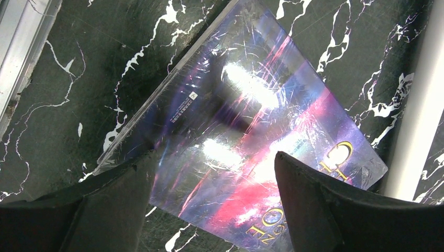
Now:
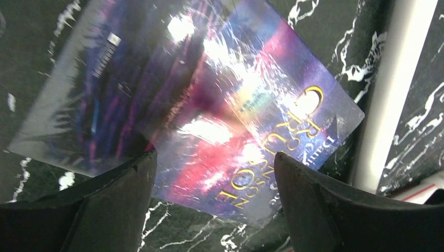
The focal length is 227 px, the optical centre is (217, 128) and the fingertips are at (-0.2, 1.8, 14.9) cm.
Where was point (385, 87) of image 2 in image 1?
[412, 125]
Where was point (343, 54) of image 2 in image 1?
[369, 92]
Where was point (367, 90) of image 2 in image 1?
[394, 125]
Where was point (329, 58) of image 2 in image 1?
[356, 96]
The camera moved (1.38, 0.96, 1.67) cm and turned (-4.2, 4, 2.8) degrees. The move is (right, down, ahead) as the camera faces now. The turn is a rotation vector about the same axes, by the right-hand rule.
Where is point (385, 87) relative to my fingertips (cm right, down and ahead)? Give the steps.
In image 1: (412, 125)
Lens distortion: small
Corrected for the turn = (412, 125) rotated by (4.2, -4, -2.8) degrees = (386, 100)
Parallax in y = 100 - 87 = 13 px
Pixels from centre = 100 - 128 = -28 px
Depth = (focal length * move down - pixels from centre * move ahead) / parallax = (227 * 0.96 - (-28) * 1.67) / 13 = (217.92 - (-46.76)) / 13 = 264.68 / 13 = 20.4 cm
Right of the camera ~ 15.3 cm
Down from the camera ~ -3.7 cm
From the fingertips = (right, down, depth) - fingertips = (15.3, -3.7, 20.4) - (-0.2, 1.8, 14.9) = (15.5, -5.5, 5.5) cm
Would the fingertips close on that exact spot? no
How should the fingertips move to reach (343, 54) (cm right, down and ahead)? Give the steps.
In image 1: (369, 92)
Lens distortion: small
Corrected for the turn = (369, 92) rotated by (4.2, -4, -2.8) degrees = (347, 70)
Parallax in y = 70 - 54 = 16 px
Pixels from centre = 70 - 128 = -58 px
Depth = (focal length * move down - pixels from centre * move ahead) / parallax = (227 * 0.96 - (-58) * 1.67) / 16 = (217.92 - (-96.86)) / 16 = 314.78 / 16 = 19.7 cm
Right of the camera = (x - centre x) * depth / focal length = (343 - 217) * 19.7 / 227 = 10.9 cm
Down from the camera = (y - centre y) * depth / focal length = (54 - 128) * 19.7 / 227 = -6.4 cm
From the fingertips = (right, down, depth) - fingertips = (10.9, -6.4, 19.7) - (-0.2, 1.8, 14.9) = (11.1, -8.2, 4.8) cm
Would the fingertips close on that exact spot? no
